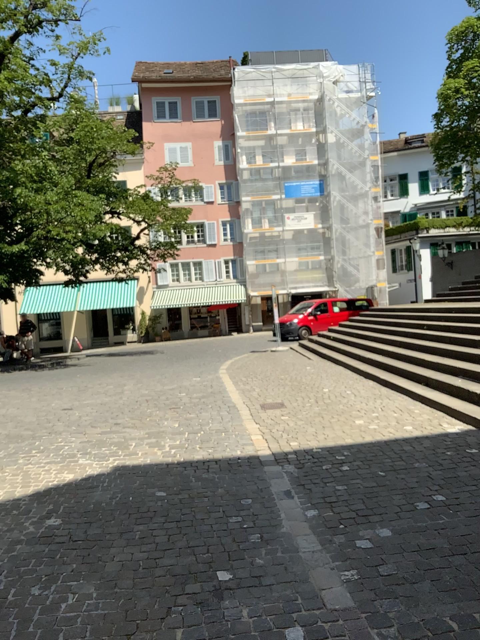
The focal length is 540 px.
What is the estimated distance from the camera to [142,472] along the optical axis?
15.8 feet

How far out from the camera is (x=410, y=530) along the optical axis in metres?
3.33

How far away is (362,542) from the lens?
3.22m

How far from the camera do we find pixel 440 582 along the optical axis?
107 inches

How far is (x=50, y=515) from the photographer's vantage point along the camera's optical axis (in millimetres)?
3898

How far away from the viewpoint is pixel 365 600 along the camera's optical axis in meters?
2.62

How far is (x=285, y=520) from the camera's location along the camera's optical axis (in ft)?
11.9

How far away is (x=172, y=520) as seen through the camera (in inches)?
148

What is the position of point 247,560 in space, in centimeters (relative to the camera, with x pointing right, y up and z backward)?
(4, -140, -312)

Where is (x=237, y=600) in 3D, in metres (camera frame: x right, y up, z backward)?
(-0.02, -1.41, -2.70)

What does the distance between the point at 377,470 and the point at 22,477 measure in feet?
10.2

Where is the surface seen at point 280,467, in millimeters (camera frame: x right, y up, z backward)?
(345, -1322, -4758)

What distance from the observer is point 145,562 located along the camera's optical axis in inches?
124

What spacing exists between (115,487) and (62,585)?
152 cm
